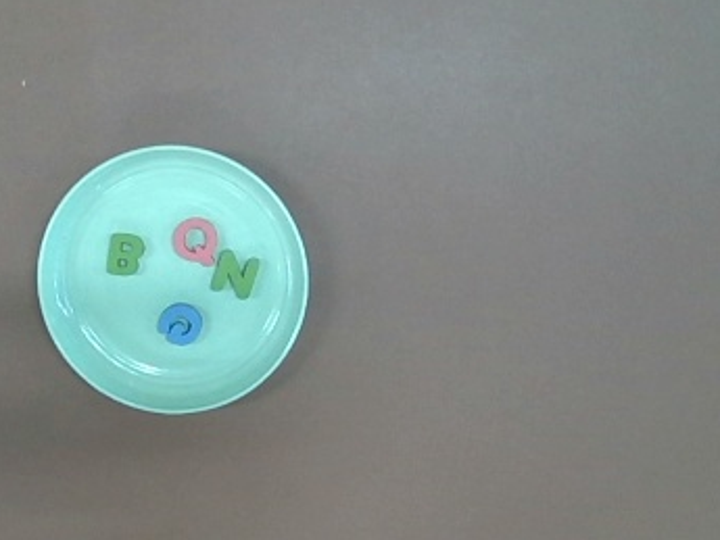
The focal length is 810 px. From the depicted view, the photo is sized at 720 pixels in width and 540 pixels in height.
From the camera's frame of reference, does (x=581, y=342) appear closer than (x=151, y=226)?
No

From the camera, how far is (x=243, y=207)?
0.596m

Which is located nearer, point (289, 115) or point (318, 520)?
point (289, 115)

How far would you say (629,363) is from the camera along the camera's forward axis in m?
0.646

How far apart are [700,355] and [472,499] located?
0.206 meters

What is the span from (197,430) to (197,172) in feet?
0.658

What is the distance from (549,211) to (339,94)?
0.179 metres

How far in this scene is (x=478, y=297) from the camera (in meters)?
0.628

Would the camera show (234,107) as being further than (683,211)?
No

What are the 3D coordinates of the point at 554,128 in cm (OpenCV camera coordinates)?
(14.0, -10.3, 61.7)

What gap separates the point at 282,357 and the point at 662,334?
291 millimetres

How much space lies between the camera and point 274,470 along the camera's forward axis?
0.629 m

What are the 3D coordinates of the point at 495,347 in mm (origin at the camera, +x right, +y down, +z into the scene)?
(102, 60, 634)

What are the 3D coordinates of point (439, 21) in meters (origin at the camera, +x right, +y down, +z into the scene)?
(0.055, -0.177, 0.599)

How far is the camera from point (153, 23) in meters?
0.578

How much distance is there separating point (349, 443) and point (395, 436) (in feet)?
0.119

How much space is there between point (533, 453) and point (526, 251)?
6.30 inches

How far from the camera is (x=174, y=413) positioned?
2.020ft

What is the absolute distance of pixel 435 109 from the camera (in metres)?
0.607

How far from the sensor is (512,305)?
631 mm

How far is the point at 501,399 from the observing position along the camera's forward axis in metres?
0.640
